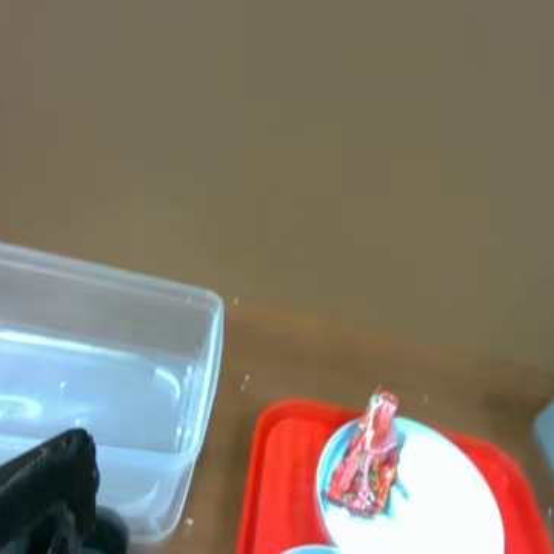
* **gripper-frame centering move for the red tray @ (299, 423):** Left: 4.5 centimeters and down: 28.5 centimeters.
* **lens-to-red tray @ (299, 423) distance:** 50.9 centimeters.
